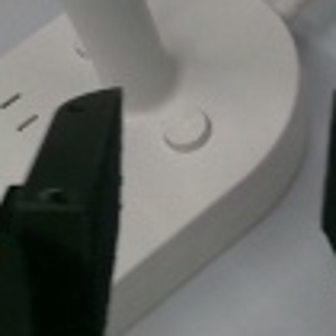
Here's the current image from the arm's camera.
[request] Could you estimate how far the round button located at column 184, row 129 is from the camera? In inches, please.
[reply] Depth: 8 in.
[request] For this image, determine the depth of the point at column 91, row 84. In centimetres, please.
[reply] 23 cm or so.
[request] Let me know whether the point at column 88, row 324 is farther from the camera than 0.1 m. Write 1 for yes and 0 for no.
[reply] 0
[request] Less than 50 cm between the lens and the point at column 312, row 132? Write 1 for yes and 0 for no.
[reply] 1
